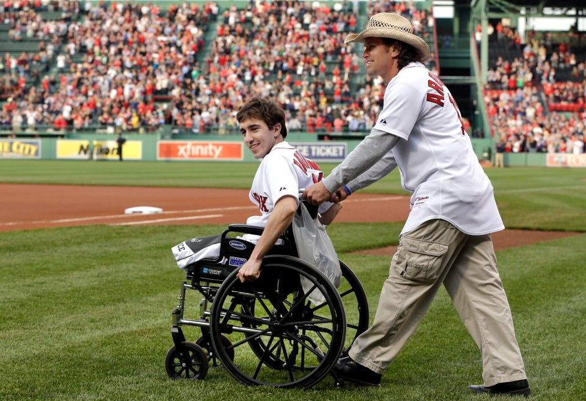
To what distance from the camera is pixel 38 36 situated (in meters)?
50.8

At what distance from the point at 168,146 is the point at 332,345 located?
127ft

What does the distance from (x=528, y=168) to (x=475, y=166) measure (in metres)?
35.8

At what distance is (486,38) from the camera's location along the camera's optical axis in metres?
45.4

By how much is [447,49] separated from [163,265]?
4583 cm

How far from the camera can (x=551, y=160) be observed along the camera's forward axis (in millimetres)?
40188

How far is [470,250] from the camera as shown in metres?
4.29

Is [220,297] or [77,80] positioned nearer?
[220,297]

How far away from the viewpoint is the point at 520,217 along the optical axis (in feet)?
50.2

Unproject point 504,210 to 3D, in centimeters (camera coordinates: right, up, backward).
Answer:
(457, -21, -1667)

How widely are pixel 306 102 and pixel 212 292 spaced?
38958 millimetres

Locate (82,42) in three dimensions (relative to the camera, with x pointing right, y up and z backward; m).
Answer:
(-13.50, 10.12, -49.41)

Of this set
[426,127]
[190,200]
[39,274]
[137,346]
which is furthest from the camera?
[190,200]

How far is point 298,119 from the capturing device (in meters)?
41.7

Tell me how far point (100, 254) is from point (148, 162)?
3253cm

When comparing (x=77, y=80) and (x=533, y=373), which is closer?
(x=533, y=373)

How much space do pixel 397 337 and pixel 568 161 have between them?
3814cm

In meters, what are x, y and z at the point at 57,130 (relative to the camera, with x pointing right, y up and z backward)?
(-13.23, 3.90, -43.28)

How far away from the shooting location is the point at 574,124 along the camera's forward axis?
41375 millimetres

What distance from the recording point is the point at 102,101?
4475 cm

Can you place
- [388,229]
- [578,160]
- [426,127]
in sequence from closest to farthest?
1. [426,127]
2. [388,229]
3. [578,160]

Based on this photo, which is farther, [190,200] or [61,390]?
[190,200]

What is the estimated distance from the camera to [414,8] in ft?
164
